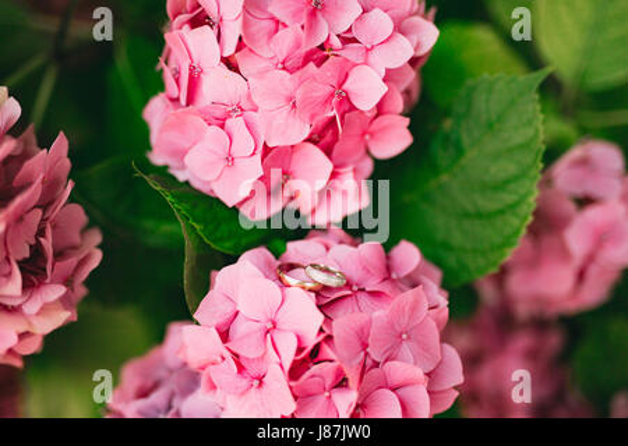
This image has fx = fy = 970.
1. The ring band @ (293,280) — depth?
The depth is 44.8 centimetres.
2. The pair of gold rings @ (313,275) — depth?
The depth is 44.3 centimetres.
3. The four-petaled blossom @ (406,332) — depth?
The depth is 45.2 centimetres.
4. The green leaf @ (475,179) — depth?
The depth is 53.2 centimetres.
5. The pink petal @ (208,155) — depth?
The depth is 46.3 centimetres.
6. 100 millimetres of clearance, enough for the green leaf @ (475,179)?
yes
